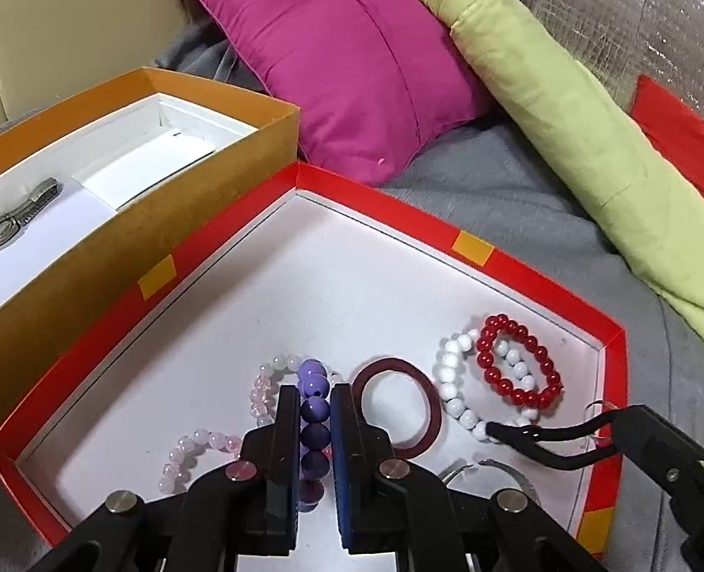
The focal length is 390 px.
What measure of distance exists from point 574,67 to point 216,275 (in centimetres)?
40.2

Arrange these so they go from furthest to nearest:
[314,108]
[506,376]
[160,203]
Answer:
[314,108]
[506,376]
[160,203]

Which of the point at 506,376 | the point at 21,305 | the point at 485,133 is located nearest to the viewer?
the point at 21,305

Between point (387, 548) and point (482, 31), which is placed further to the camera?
point (482, 31)

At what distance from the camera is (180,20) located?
0.341 meters

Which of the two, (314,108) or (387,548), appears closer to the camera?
(387,548)

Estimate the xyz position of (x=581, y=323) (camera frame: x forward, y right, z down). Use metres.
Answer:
(0.233, 0.161, 0.024)

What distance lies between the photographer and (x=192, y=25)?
0.349 meters

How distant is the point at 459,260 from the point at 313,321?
0.366 feet

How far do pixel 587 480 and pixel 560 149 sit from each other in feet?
1.007

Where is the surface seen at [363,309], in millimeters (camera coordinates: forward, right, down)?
(221, 7, 13)

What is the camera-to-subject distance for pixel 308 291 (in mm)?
222

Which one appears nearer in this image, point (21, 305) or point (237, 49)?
point (21, 305)

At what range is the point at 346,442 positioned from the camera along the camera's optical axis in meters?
0.090

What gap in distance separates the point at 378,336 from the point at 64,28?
1.372 feet

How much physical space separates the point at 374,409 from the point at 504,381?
0.071m

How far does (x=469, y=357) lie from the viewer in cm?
21.2

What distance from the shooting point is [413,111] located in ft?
1.094

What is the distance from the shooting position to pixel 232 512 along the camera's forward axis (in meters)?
0.066

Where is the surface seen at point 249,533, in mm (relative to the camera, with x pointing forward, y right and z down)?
(64, -19, 50)

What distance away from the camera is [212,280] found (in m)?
0.213

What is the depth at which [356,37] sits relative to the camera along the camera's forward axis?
291 mm

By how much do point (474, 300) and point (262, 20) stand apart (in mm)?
290
